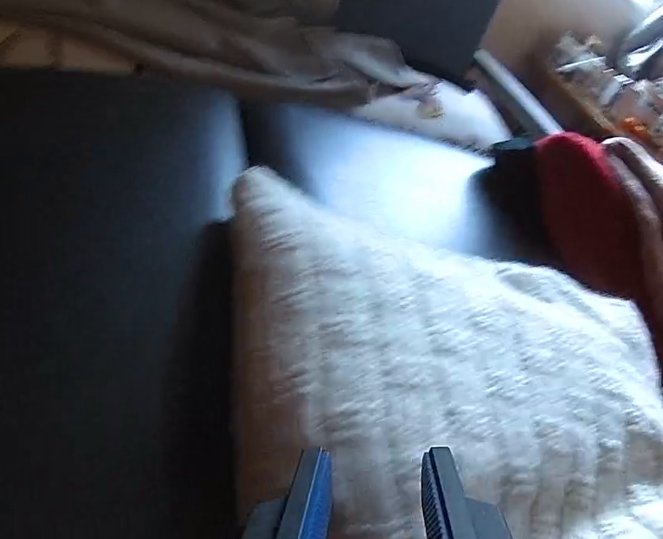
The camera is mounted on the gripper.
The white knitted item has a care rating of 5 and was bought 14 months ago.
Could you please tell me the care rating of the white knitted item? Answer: The white knitted item has a care rating of 5.
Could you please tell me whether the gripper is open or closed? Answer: It is open.
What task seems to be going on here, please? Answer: Possibly handling or folding fabric items.
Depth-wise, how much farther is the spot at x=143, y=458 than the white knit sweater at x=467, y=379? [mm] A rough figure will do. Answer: 25
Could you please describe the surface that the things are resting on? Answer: They are resting on a smooth, dark surface with a seam or gap running across it.
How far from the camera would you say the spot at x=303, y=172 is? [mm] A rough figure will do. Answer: 393
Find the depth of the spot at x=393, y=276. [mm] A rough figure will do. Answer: 202
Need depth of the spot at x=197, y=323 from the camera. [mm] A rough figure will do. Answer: 253
